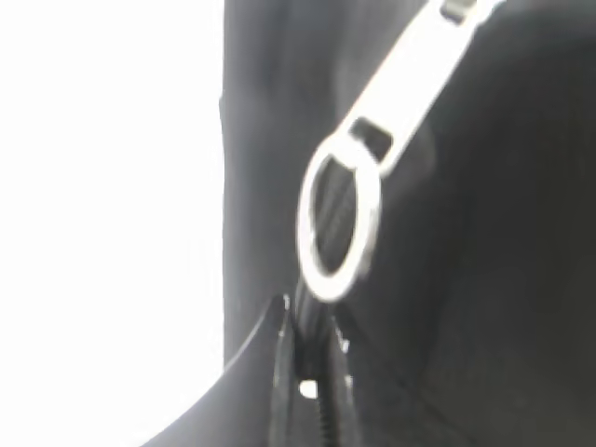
How far does the surface at (257, 392) lie from the point of view of this shot? Tell me briefly. Measured from the camera, the surface at (257, 392) is 7.5 centimeters away.
How much distance separates the camera from the surface at (264, 327)? Tell me briefly. The camera is separated from the surface at (264, 327) by 9.8 centimeters.
Report the point-to-point distance between the surface at (277, 348) and the surface at (385, 423). Tell me briefly. The surface at (277, 348) and the surface at (385, 423) sit about 2.8 centimeters from each other.
Is it more than 3.4 centimeters from the camera to the surface at (351, 389)? yes
distance camera the surface at (385, 423)
Tell me briefly. In camera coordinates, the surface at (385, 423) has a depth of 6.6 centimeters.
Okay, how far behind the surface at (404, 428) does the surface at (277, 348) sit? Tell me briefly. The difference in camera distance, the surface at (277, 348) minus the surface at (404, 428), is 2.4 centimeters.
What's the straight distance from the surface at (351, 389) over to the surface at (404, 428)? Tell me briefly. distance from the surface at (351, 389) to the surface at (404, 428) is roughly 1.3 centimeters
